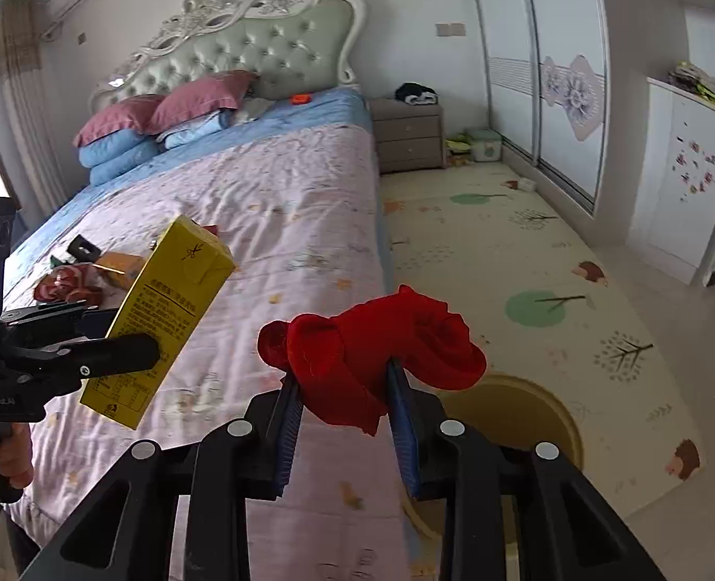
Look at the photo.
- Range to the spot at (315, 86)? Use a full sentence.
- The spot at (315, 86) is at a depth of 168 cm.
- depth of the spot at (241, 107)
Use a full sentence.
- The camera depth at the spot at (241, 107) is 141 cm.
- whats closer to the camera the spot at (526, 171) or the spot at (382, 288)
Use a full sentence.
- Comparing the spot at (526, 171) and the spot at (382, 288), the smaller distance from the camera belongs to the spot at (382, 288).
